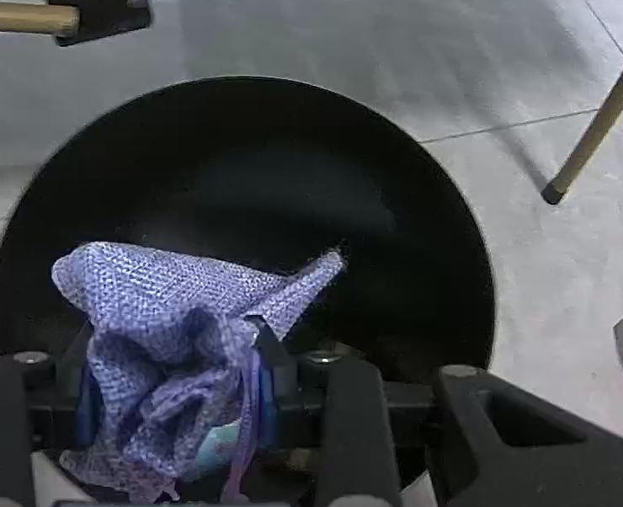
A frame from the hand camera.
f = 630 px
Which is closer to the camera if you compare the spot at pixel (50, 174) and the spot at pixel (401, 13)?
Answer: The spot at pixel (50, 174) is closer.
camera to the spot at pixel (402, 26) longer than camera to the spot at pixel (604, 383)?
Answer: yes
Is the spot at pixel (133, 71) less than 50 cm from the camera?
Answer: no
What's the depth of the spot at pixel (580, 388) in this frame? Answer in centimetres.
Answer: The spot at pixel (580, 388) sits about 54.2 cm away.
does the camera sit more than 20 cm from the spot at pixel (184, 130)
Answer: yes
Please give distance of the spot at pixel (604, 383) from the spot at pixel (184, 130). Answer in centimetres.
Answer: Just about 46.0 cm.
